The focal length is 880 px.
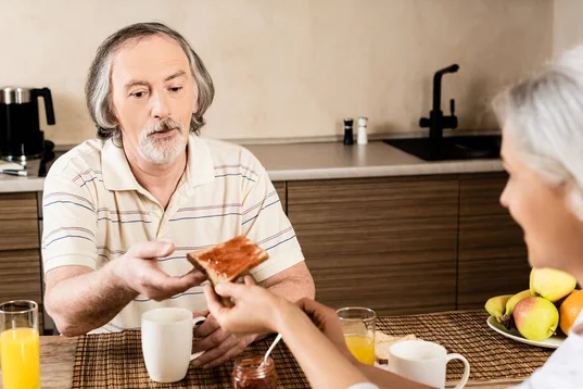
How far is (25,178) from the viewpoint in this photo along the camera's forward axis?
2979 millimetres

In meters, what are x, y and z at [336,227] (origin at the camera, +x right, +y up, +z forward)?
(0.16, -0.12, 3.21)

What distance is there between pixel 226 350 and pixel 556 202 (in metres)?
0.74

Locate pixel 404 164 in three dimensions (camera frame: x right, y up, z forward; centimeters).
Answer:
(41, 11, 320)

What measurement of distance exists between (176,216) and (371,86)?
1.76 meters

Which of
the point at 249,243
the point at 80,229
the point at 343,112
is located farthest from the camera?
the point at 343,112

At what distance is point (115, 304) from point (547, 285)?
879 mm

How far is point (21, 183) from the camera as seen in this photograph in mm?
2954

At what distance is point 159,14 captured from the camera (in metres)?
3.56

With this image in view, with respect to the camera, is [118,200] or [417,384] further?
[118,200]

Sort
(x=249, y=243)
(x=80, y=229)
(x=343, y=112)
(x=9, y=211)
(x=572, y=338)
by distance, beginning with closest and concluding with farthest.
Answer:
(x=572, y=338)
(x=249, y=243)
(x=80, y=229)
(x=9, y=211)
(x=343, y=112)

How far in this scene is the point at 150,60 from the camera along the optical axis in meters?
2.16

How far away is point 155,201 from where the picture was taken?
2191 millimetres

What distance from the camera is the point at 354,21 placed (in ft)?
12.2

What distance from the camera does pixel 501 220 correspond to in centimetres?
331

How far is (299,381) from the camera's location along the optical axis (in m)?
1.59

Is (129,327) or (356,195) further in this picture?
(356,195)

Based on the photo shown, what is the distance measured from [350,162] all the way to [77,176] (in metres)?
1.36

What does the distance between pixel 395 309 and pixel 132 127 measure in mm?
1517

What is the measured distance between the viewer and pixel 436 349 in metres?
1.53

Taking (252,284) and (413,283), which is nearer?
(252,284)

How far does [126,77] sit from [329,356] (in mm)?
1104

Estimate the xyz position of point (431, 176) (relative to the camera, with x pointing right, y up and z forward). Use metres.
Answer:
(0.51, 0.07, 3.25)
